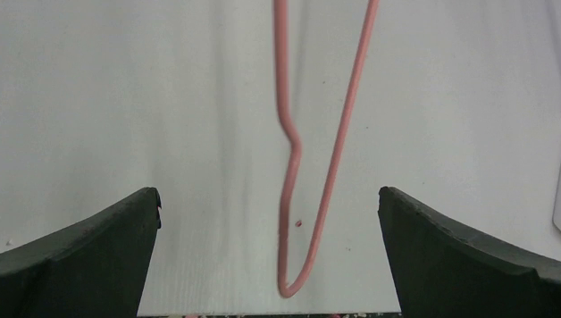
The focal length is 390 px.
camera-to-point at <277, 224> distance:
0.26 meters
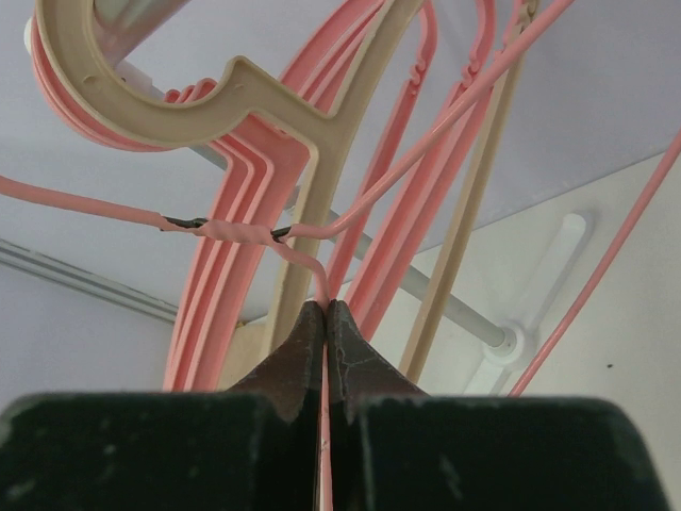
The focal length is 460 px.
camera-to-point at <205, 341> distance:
0.23 meters
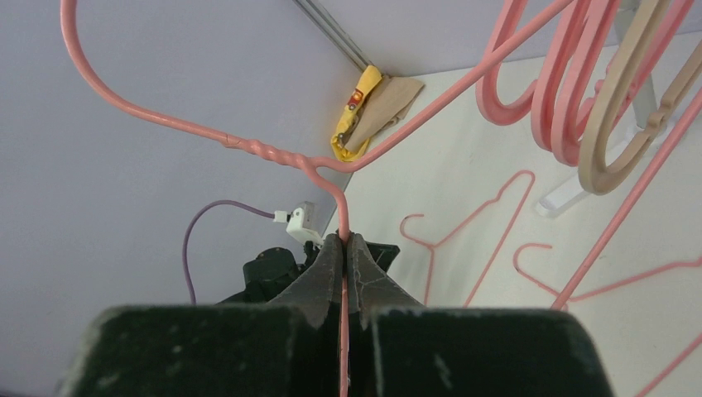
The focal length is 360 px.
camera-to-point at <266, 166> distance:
0.89 meters
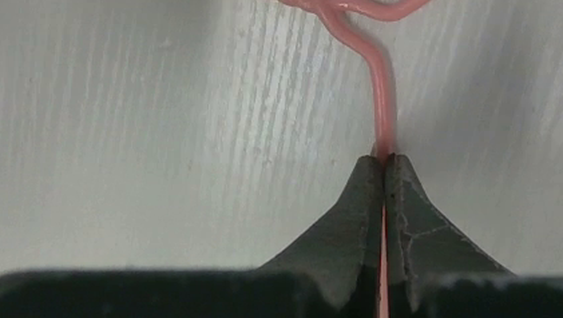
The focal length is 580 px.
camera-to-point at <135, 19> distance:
0.16 meters
